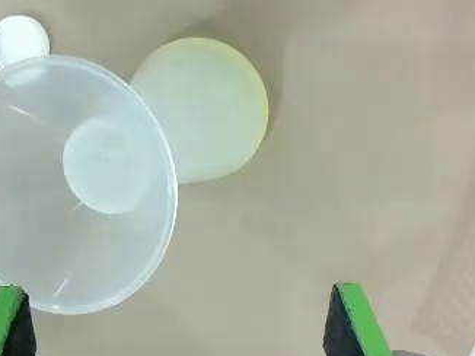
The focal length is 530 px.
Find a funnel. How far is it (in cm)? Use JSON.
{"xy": [64, 183], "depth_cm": 25.1}
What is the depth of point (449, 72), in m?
0.32
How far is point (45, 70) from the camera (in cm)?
19.4
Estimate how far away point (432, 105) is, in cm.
33.4
